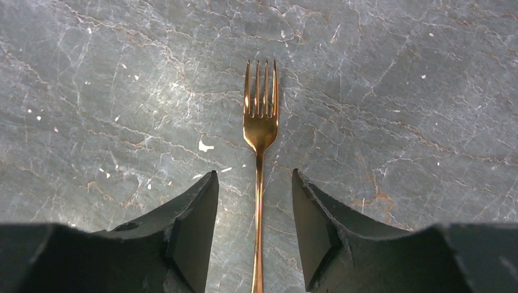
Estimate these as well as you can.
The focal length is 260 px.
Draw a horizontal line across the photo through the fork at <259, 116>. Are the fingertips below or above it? below
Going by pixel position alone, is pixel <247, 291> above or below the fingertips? below
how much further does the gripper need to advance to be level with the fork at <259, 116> 1.9 in
